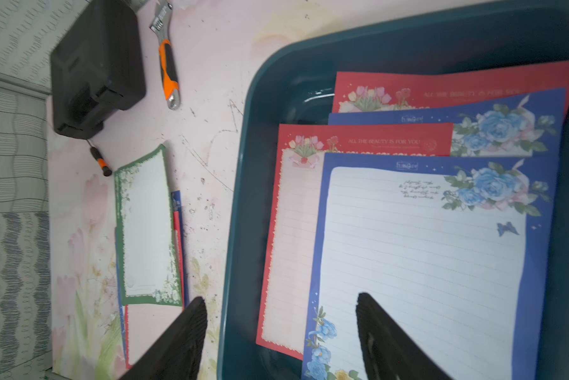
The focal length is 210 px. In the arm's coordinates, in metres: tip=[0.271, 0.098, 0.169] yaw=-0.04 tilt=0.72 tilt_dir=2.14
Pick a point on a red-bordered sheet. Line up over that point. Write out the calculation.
Red-bordered sheet: pixel (364, 91)
Going straight down, the gripper lands at: (341, 252)
Gap right in the picture ≈ 0.030 m
Gap up in the picture ≈ 0.155 m
Picture right, in the arm's axes = (cos(yaw), sin(yaw)) = (cos(-0.04), sin(-0.04)) = (0.999, -0.040)
Picture up, in the arm's axes = (-sin(yaw), cos(yaw)) = (0.040, 0.999)
Move = gap right × picture right + gap up × picture up = 0.030 × (0.999, -0.040) + 0.155 × (0.040, 0.999) = (0.036, 0.154) m
Goal = tip + move = (0.271, 0.098) + (0.036, 0.154) = (0.307, 0.252) m
Distance to move = √(0.036² + 0.154²) = 0.158 m
Lined up already (within 0.02 m)? 0.158 ≥ 0.02, so no
